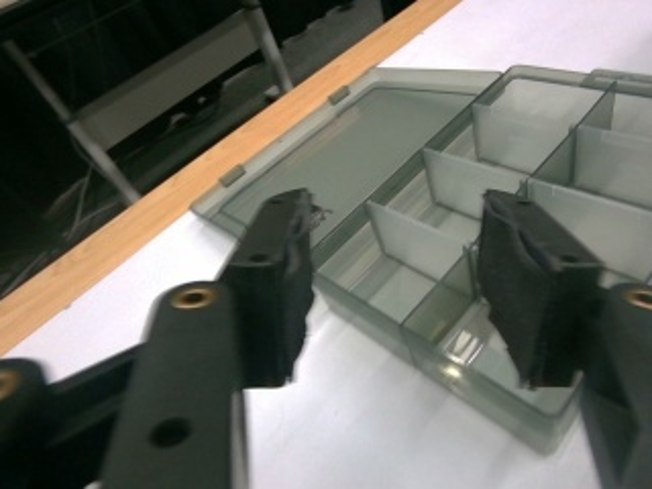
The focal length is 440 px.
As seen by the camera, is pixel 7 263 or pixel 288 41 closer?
pixel 7 263

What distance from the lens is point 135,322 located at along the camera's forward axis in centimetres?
28.8

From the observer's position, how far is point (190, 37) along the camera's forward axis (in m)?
1.751

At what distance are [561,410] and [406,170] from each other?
146 millimetres

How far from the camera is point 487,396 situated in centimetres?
14.7

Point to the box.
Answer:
[547, 153]

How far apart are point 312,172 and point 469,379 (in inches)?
8.56

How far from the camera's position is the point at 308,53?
2.263m

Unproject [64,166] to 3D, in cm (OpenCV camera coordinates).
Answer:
(-97.1, -29.3, 173.8)

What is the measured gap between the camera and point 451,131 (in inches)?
10.04

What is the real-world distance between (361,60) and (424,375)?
401mm

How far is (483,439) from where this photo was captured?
6.80 inches

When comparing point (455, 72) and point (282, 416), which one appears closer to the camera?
point (282, 416)

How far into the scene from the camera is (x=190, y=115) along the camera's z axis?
2165 millimetres

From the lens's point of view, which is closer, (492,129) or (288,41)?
(492,129)

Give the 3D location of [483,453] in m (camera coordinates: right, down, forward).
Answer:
(0.063, 0.083, 0.169)

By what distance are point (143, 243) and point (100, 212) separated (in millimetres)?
1547

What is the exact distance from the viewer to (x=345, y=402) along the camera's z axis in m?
0.204
